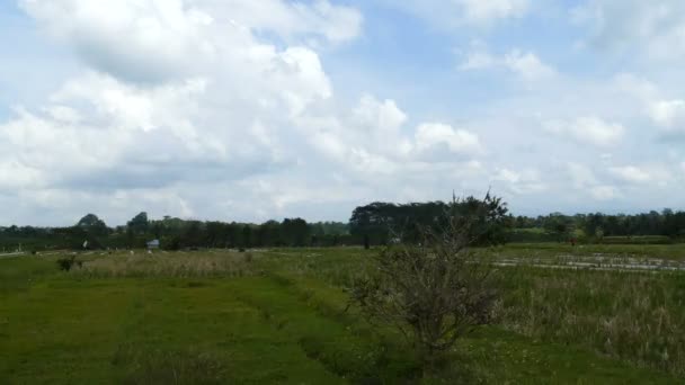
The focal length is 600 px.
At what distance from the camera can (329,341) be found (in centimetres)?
1784

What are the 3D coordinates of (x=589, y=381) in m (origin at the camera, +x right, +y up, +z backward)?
(4.86, -3.71, -11.84)

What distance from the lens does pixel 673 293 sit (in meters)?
26.1

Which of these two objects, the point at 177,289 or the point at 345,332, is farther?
the point at 177,289

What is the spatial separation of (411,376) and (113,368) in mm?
7452

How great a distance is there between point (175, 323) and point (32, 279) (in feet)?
106

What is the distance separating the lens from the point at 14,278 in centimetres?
4941

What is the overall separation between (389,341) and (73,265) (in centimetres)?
4732

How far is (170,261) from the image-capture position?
56.7 meters

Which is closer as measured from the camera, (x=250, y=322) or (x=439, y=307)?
(x=439, y=307)

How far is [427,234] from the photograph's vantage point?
1393cm

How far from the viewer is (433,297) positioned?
1262cm

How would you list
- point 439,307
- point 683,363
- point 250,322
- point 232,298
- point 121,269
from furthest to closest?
point 121,269
point 232,298
point 250,322
point 683,363
point 439,307

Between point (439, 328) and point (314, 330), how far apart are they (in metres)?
7.13

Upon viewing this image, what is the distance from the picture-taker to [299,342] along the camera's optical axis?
60.5 ft

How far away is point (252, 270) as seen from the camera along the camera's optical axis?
51.8 meters

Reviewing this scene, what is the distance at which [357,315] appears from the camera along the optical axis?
21.4 m

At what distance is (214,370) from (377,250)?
477 cm

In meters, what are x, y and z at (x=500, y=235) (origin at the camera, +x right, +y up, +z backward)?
(5.80, -1.59, -22.08)

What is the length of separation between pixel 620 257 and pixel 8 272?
53466 mm

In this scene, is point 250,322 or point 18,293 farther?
point 18,293

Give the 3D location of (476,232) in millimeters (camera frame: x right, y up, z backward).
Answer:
(3376, -1011, -15234)

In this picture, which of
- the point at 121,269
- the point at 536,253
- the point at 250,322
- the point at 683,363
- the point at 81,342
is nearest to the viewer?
the point at 683,363
